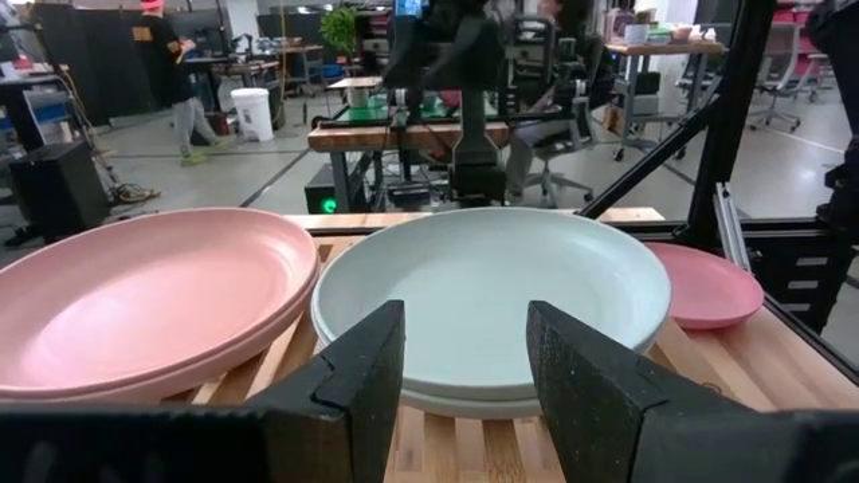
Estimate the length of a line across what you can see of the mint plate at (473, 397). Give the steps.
Physical span ≈ 17.2 cm
Opposite edges: (312, 313), (667, 313)
Span in the image = 667 - 312 = 355 px
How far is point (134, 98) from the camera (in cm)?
482.7
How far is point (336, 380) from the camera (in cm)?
6.5
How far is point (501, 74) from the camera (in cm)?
36.9
